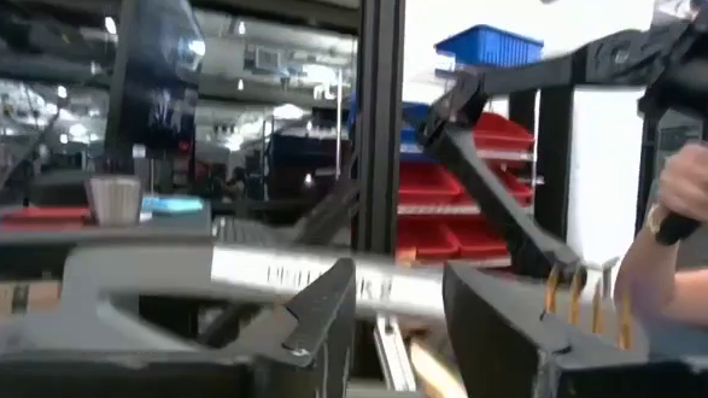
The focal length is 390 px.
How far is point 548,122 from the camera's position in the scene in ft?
8.260

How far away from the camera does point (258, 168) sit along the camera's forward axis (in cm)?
337.2

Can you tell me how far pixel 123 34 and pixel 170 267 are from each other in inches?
22.53

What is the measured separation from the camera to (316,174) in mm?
3413

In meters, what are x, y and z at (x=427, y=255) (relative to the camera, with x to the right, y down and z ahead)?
(0.419, 0.321, 2.224)

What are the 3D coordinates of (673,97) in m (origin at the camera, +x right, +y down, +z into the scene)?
(0.302, -0.096, 0.366)

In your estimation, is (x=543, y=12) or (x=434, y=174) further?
(x=543, y=12)

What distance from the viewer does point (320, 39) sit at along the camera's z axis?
135.50 inches

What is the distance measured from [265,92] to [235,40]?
1.557 feet

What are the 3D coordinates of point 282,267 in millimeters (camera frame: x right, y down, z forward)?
(-29, 27, 156)

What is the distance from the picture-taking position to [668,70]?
0.366 meters

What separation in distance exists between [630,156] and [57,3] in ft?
12.449

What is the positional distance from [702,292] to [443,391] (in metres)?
0.499

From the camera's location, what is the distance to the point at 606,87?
0.427m

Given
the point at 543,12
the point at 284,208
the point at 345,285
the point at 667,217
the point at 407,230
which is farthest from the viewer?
the point at 284,208

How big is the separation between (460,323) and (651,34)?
1.423 feet

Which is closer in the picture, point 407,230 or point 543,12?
point 407,230

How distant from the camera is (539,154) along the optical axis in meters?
2.541

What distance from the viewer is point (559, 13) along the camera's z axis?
261.3 cm

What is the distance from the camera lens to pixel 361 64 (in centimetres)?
36.2

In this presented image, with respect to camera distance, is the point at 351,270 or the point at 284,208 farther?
the point at 284,208

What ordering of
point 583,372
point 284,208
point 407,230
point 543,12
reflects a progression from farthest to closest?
point 284,208, point 543,12, point 407,230, point 583,372

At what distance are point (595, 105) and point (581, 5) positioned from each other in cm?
65.7
